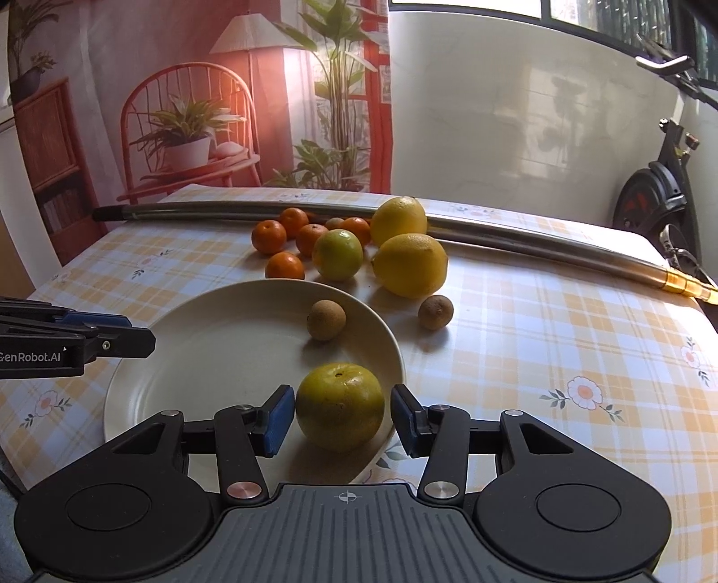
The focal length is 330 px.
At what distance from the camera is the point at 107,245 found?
1.421ft

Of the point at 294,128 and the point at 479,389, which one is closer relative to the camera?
the point at 479,389

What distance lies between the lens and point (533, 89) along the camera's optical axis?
93.2 centimetres

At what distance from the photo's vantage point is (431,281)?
0.26m

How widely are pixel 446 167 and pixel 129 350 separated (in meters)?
1.39

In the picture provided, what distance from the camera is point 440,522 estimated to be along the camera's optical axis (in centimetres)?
4.9

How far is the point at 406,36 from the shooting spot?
3.145 ft

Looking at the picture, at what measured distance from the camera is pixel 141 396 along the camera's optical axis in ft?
0.66

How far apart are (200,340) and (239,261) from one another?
0.434 ft

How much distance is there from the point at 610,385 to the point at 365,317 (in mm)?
199

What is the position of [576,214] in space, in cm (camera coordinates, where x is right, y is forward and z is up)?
(102.0, 116.9, 43.5)

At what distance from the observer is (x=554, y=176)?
111.8cm

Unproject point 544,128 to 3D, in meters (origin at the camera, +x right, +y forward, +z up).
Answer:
(0.799, 1.017, 0.742)

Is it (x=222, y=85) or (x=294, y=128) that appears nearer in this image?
(x=222, y=85)

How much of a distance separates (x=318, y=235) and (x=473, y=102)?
46.21 inches

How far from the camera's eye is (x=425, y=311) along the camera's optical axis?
24.8cm

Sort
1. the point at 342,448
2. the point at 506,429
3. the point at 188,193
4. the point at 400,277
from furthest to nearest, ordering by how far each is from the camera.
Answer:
the point at 188,193 > the point at 400,277 > the point at 342,448 > the point at 506,429

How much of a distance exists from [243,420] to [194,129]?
0.99 metres

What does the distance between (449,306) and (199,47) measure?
97.5 centimetres

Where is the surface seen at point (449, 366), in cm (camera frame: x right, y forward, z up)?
(7.3, 22.5, -3.7)

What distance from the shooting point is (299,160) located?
3.323 feet

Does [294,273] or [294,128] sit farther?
[294,128]

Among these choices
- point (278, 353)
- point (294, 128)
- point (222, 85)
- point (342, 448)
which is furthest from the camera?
point (294, 128)
